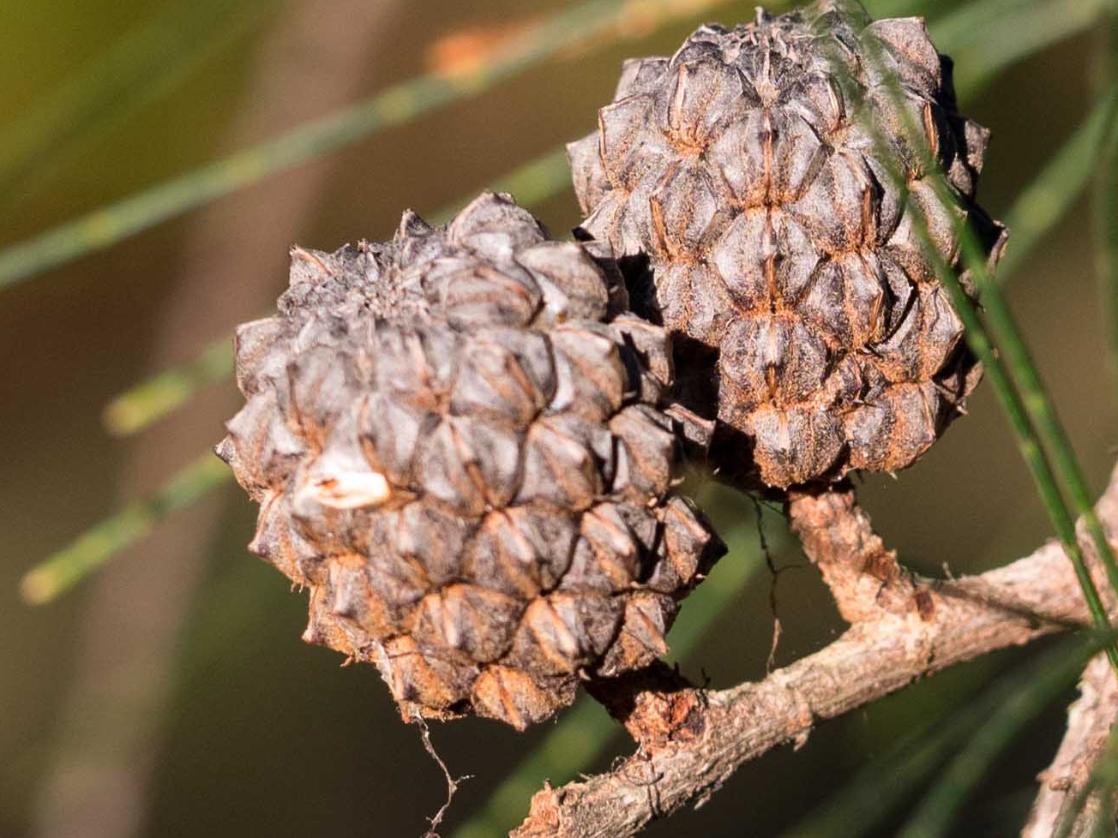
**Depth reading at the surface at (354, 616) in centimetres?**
9.2 centimetres or so.

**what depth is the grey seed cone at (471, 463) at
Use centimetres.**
9.0 centimetres.

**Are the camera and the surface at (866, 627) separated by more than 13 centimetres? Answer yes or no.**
No.

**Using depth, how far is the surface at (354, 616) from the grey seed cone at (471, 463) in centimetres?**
Straight line: 0.7 centimetres.

